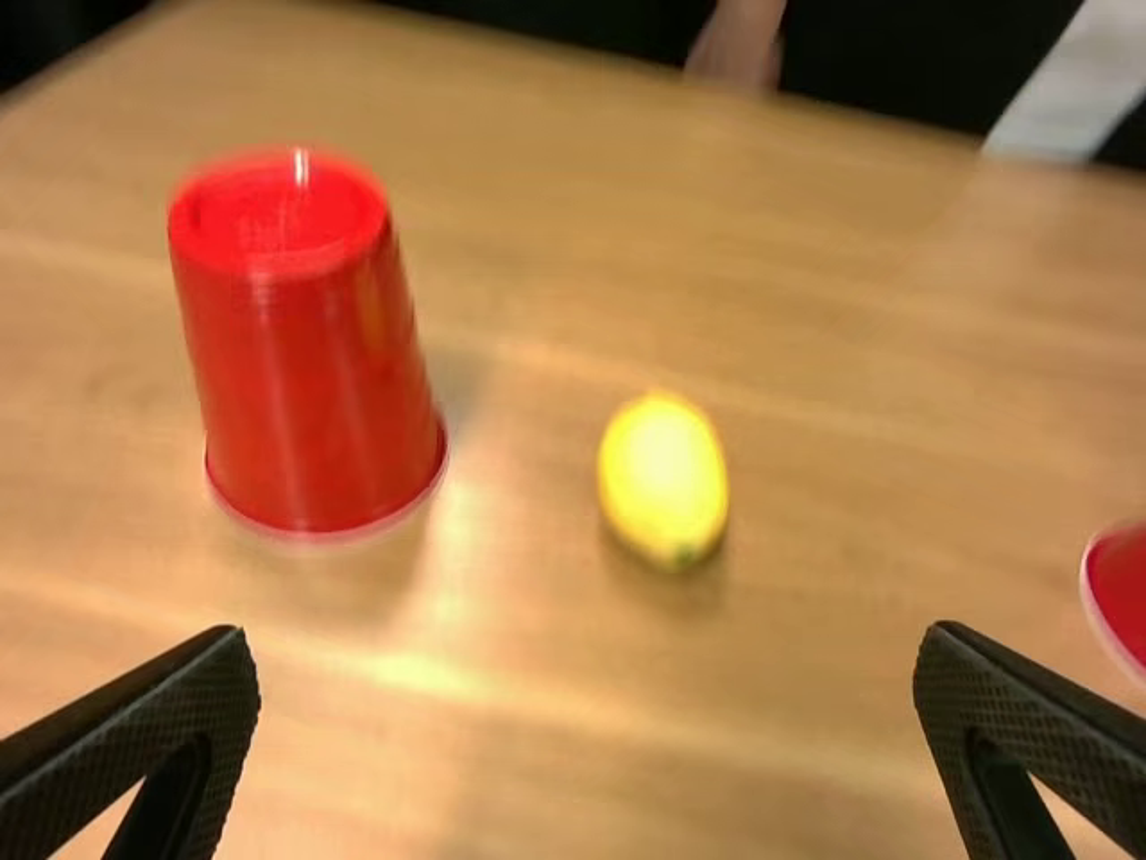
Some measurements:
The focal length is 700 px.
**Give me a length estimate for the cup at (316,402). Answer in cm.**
13.3cm

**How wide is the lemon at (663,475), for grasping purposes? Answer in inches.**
1.8in

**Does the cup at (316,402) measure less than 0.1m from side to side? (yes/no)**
Yes

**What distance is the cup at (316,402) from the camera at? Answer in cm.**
21.9cm

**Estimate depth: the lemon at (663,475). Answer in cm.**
24.9cm

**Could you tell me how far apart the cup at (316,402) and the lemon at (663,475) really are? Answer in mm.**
119mm

